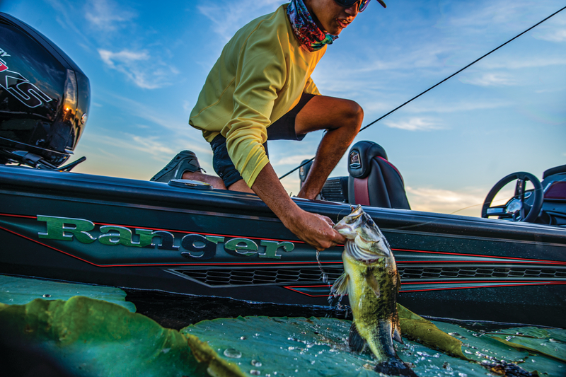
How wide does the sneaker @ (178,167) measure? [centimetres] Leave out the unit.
9.0
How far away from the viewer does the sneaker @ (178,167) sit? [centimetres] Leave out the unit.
147.2
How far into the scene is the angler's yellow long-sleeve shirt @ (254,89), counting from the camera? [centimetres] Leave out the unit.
116.8
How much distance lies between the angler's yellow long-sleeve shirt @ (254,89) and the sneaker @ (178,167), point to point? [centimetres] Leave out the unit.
52.0
